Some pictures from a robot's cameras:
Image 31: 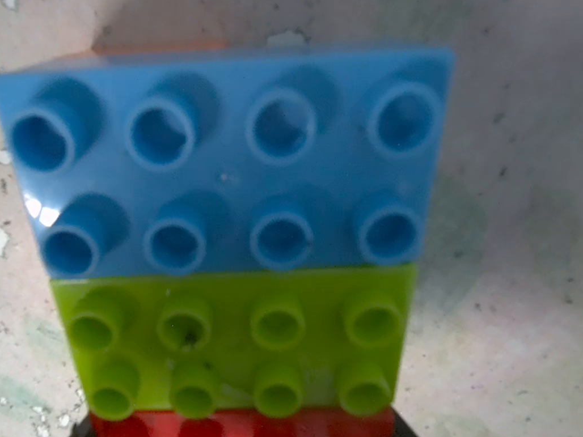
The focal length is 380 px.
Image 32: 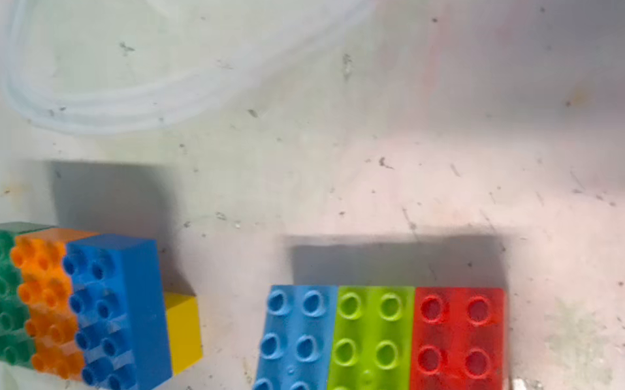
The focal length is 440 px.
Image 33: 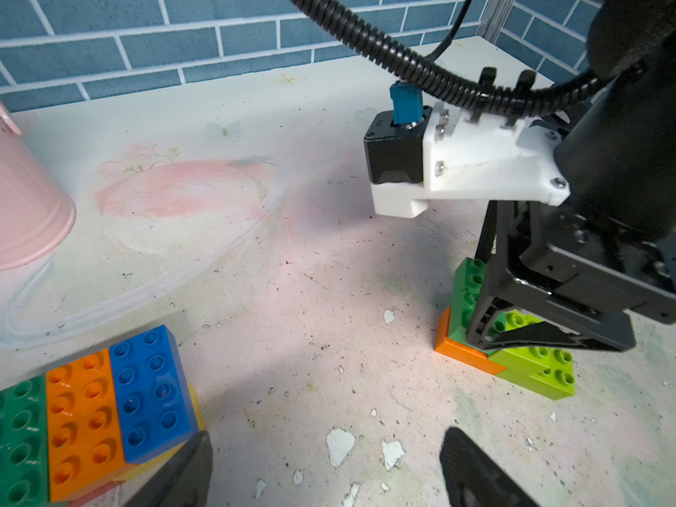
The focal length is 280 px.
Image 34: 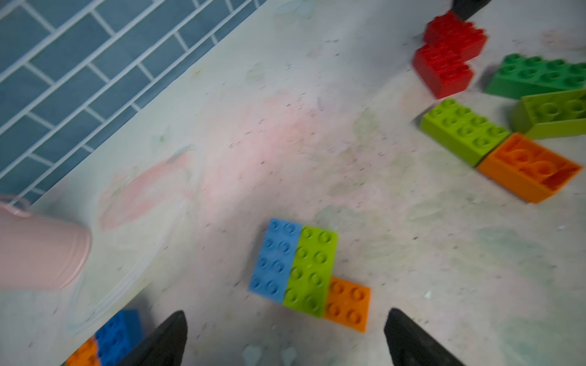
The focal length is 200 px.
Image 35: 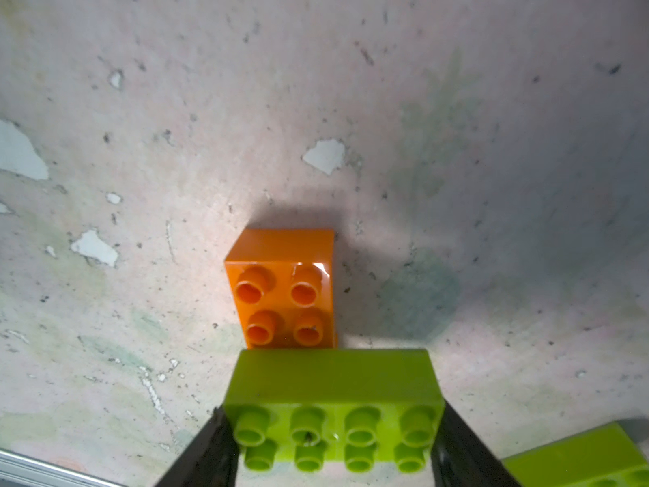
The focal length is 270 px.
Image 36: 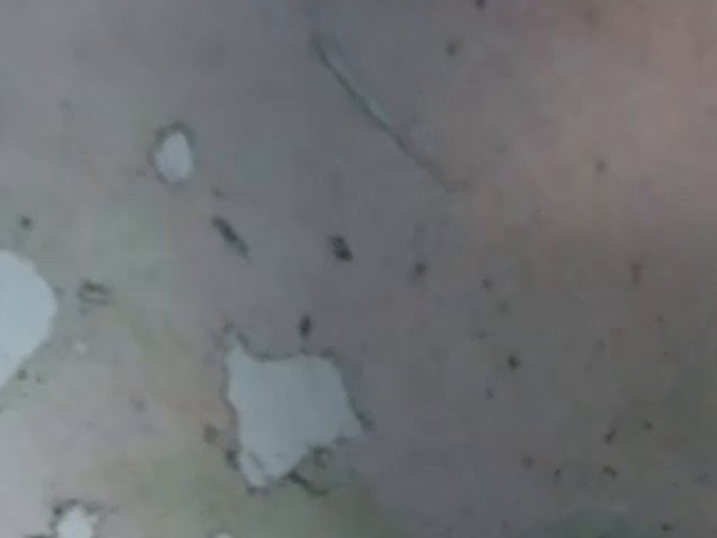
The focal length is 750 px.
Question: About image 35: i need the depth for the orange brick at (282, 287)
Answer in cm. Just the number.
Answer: 7.9

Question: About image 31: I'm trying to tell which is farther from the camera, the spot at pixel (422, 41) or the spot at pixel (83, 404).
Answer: spot at pixel (83, 404)

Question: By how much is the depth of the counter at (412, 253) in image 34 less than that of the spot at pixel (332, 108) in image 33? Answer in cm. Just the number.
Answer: 22.8

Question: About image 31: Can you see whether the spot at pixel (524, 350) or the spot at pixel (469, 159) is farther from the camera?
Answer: spot at pixel (524, 350)

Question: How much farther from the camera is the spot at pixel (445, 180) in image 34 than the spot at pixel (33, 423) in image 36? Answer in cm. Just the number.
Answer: 9.5

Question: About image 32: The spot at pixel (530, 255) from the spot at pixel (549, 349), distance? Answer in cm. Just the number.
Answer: 3.5

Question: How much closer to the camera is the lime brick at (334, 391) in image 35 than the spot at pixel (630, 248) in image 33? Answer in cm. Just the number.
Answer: 3.3

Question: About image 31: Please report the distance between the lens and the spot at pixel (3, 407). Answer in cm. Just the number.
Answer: 12.5

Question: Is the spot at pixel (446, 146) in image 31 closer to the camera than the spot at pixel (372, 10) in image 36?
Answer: No

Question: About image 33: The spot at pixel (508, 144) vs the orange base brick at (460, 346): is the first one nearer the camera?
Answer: Yes

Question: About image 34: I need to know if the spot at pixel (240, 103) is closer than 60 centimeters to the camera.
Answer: Yes

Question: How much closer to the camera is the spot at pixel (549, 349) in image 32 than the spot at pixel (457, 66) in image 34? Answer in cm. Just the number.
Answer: 6.9

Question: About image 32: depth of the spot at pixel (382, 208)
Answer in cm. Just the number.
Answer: 18.1

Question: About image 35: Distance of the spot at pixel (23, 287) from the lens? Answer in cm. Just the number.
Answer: 11.9

